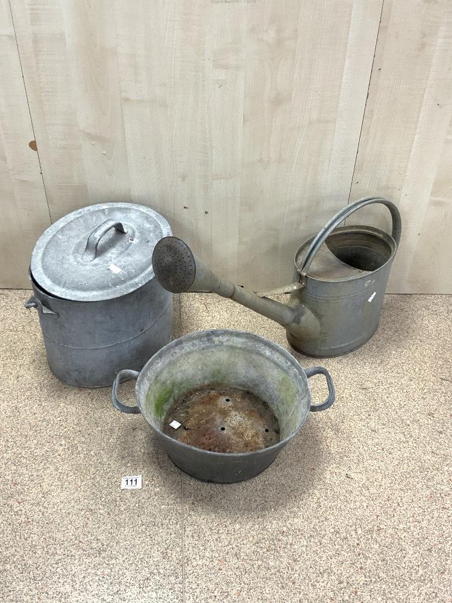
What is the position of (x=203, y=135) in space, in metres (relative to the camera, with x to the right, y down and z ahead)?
(-0.07, -0.54, 1.73)

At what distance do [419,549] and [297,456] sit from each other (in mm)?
393

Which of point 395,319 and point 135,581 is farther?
point 395,319

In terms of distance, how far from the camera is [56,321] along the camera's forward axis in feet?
5.24

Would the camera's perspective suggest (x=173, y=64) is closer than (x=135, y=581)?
No

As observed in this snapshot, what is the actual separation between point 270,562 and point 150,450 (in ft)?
1.53

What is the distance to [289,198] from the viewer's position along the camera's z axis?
187 centimetres

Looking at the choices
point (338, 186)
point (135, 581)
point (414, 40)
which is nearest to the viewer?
point (135, 581)

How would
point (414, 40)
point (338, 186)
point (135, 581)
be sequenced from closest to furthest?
point (135, 581), point (414, 40), point (338, 186)

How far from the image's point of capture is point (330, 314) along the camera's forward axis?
1724 millimetres

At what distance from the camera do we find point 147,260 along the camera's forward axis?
1.62m

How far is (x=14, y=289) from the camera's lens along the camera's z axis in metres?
2.13

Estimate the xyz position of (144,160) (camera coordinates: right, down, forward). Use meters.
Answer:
(-0.27, -0.47, 1.78)

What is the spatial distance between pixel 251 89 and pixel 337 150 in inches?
13.8

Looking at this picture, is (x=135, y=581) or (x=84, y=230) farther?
(x=84, y=230)

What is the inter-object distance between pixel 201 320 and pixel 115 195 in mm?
548

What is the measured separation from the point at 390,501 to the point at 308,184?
1.04 metres

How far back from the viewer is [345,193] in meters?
1.86

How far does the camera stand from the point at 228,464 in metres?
1.34

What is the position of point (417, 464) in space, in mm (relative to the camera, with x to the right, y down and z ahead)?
(557, 472, 1542)

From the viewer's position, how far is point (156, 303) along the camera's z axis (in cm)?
168

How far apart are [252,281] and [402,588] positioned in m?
1.17

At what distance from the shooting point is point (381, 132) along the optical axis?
1.73 metres
